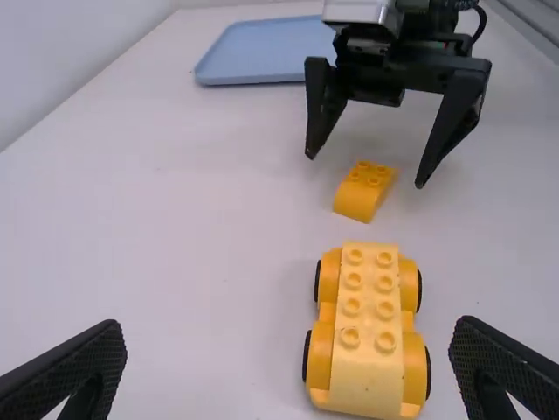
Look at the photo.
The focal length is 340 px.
Measured against the claw, the brick lies right.
Depth-wise, along the approach, the brick lies in front of the fingers by 6.9 in.
